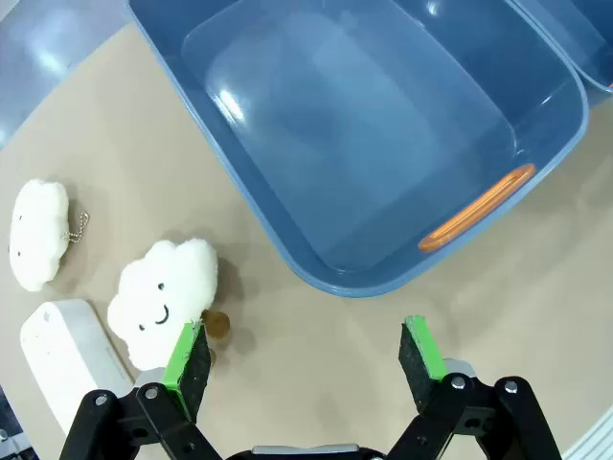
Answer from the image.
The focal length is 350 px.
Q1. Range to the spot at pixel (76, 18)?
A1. 123.5 cm

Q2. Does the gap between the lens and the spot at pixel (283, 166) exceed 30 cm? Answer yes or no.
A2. no

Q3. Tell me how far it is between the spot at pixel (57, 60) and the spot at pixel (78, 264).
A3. 161.5 cm

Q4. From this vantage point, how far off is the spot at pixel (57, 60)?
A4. 121.0 cm

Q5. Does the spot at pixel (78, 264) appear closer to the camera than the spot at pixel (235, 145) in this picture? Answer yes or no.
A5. no

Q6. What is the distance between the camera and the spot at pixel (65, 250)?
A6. 25.8 cm

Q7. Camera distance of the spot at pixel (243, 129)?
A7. 25.7 cm

